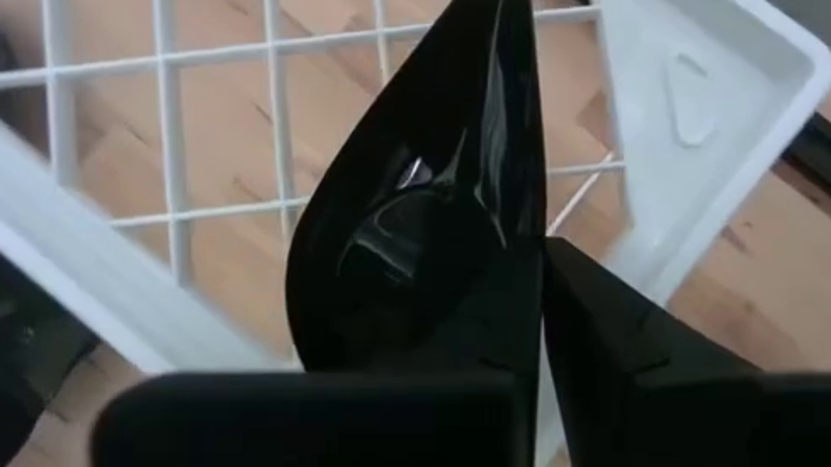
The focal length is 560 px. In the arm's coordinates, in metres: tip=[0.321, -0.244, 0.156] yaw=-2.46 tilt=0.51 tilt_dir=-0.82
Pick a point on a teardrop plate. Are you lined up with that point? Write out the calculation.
Teardrop plate: pixel (437, 211)
Spot straight below the gripper: (522, 251)
Gap right in the image ≈ -0.020 m
Gap up in the image ≈ 0.009 m
Image right, in the arm's axes = (cos(yaw), sin(yaw)) = (cos(-2.46), sin(-2.46)) = (-0.777, -0.630)
Image up, in the arm's axes = (-sin(yaw), cos(yaw)) = (0.630, -0.777)
Move = gap right · image right + gap up · image up = -0.020 · (-0.777, -0.630) + 0.009 · (0.630, -0.777) = (0.021, 0.006) m
New position = tip + move = (0.321, -0.244) + (0.021, 0.006) = (0.342, -0.238) m
Distance to move = √(0.021² + 0.006²) = 0.022 m
Lined up (within 0.02 m)? 0.022 ≥ 0.02, so no
